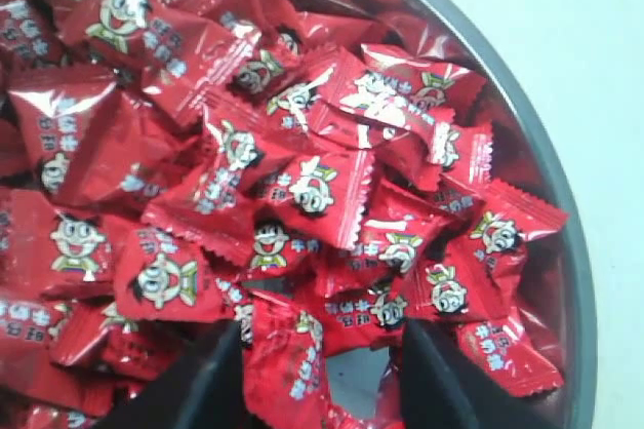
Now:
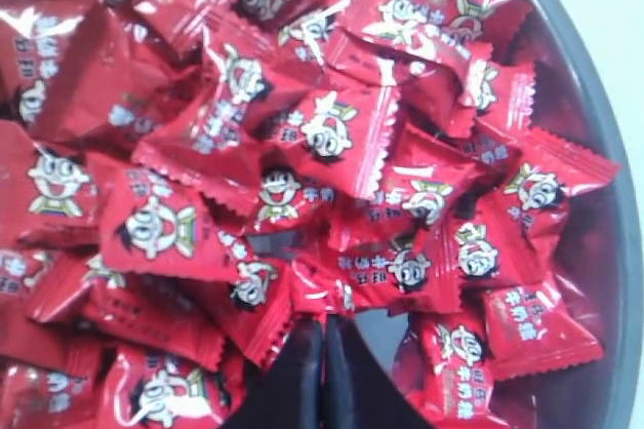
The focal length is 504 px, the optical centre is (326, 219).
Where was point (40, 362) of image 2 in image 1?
[62, 402]
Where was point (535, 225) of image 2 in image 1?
[498, 266]
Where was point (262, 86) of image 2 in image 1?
[254, 155]
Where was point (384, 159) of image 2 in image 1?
[362, 213]
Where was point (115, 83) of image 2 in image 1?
[128, 156]
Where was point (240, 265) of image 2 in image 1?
[236, 307]
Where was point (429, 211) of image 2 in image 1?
[402, 262]
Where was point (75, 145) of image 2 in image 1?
[92, 209]
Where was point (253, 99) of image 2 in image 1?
[247, 166]
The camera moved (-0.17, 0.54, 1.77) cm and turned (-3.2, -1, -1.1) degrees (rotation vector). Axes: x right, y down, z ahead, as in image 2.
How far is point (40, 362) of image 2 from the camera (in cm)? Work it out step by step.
In image 1: (62, 402)
Lens distortion: small
With the camera's turn undone = (62, 402) rotated by (3.2, 1, 1.1) degrees = (75, 364)
Parallax in x = 75 - 40 = 35 px
Pixels from centre = 75 - 326 = -251 px
Depth = (focal length * move right - pixels from centre * move ahead) / parallax = (504 * (-0.17) - (-251) * 1.77) / 35 = (-85.68 - (-444.27)) / 35 = 358.59 / 35 = 10.2 cm
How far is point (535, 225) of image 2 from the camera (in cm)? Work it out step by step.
In image 1: (498, 266)
Lens distortion: small
With the camera's turn undone = (498, 266) rotated by (3.2, 1, 1.1) degrees = (507, 241)
Parallax in x = 507 - 535 = -28 px
Pixels from centre = 507 - 326 = 181 px
Depth = (focal length * move right - pixels from centre * move ahead) / parallax = (504 * (-0.17) - 181 * 1.77) / (-28) = (-85.68 - 320.37) / (-28) = -406.05 / (-28) = 14.5 cm
